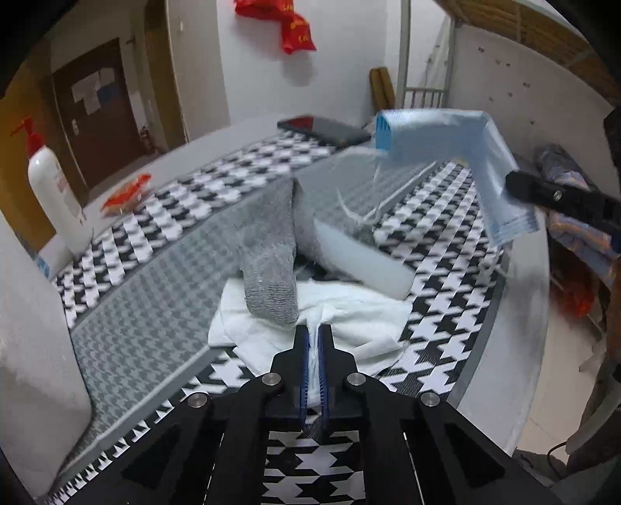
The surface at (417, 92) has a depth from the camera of 44.1in.
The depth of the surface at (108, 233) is 8.3in.
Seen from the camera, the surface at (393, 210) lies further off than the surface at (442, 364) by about 3.6in.
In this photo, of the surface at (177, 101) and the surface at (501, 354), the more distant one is the surface at (177, 101).
